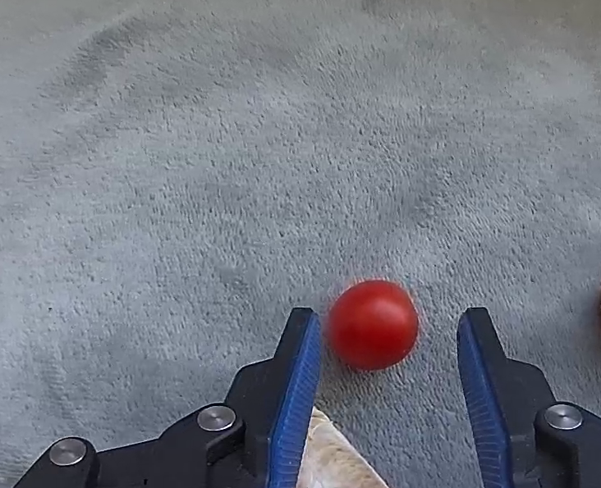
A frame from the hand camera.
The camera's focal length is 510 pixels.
does the grey cushion at (154, 140) sit closer to the lens than the red cherry tomato at (373, 325) does
Write 1 for yes and 0 for no. 0
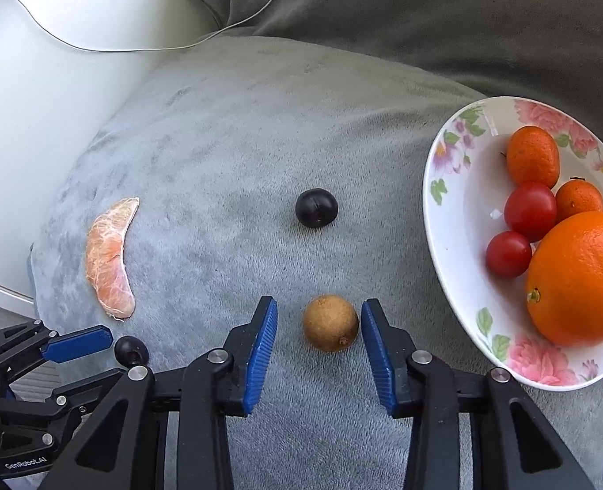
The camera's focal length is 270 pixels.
does the surface at (283, 86) sit closer to the lens than the brown fruit at (330, 323) does
Write 1 for yes and 0 for no. 0
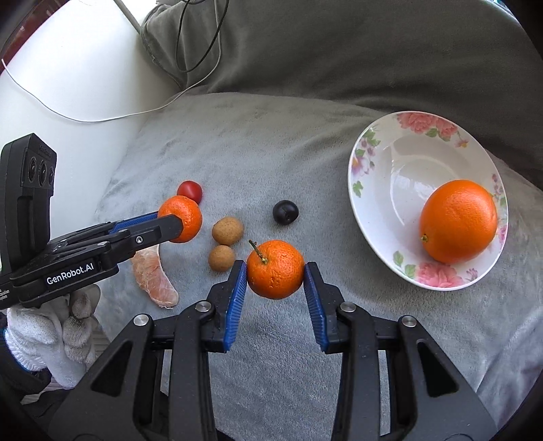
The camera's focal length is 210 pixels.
does the flowered plate at (384, 176) sit closer to the lens than the surface at (304, 64) does
Write 1 for yes and 0 for no. 1
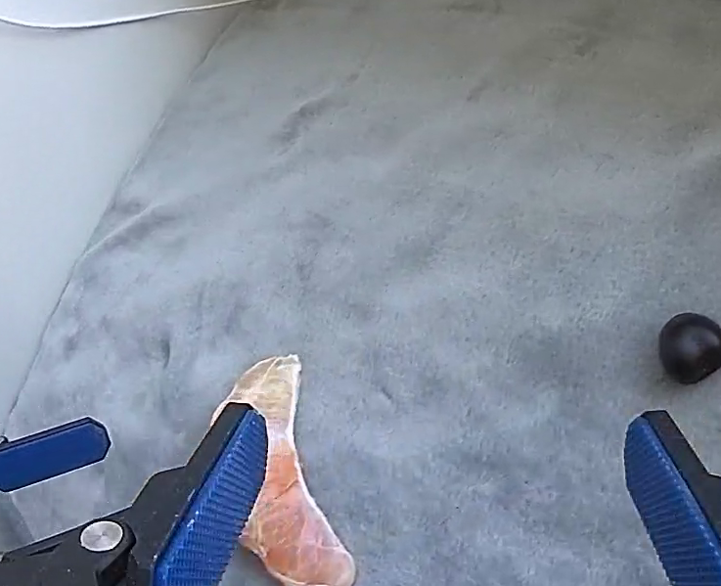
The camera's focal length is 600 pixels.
does the dark plum at (693, 347) sit closer to the lens than the surface at (537, 217) does
Write 1 for yes and 0 for no. 1
